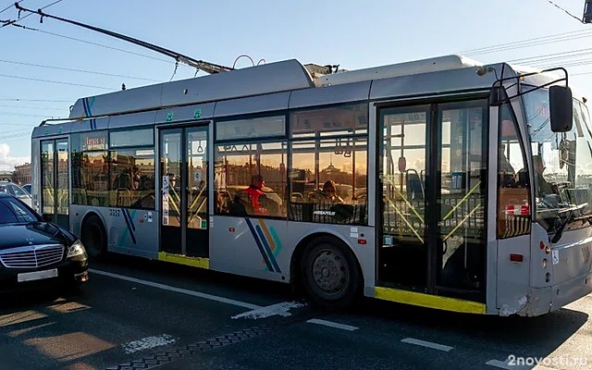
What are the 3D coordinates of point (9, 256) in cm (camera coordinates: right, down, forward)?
(-381, 96, 746)

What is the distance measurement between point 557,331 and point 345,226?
275 cm

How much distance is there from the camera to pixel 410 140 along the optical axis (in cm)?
669

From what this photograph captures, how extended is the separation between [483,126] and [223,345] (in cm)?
368

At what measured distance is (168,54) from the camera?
12.6 metres

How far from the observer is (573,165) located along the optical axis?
6637 mm

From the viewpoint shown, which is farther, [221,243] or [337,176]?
[221,243]

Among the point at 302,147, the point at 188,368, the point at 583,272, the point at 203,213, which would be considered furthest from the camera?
the point at 203,213

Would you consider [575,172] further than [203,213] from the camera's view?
No

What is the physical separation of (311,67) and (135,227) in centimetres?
459

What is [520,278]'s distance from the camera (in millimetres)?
5855

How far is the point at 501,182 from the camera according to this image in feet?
19.7

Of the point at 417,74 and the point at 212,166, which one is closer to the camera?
the point at 417,74

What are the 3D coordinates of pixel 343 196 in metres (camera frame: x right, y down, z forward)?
(0.62, 0.15, 7.32)

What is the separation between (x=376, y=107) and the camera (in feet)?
22.9

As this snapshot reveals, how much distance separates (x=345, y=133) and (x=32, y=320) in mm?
4623

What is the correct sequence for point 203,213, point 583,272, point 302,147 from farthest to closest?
point 203,213, point 302,147, point 583,272

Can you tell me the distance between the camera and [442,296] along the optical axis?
6.36 m

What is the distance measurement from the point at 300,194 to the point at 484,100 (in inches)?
111

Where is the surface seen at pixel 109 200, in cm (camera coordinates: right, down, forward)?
(-371, 30, 1113)

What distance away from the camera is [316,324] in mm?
6781

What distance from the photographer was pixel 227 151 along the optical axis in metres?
8.81

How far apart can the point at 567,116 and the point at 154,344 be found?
491cm
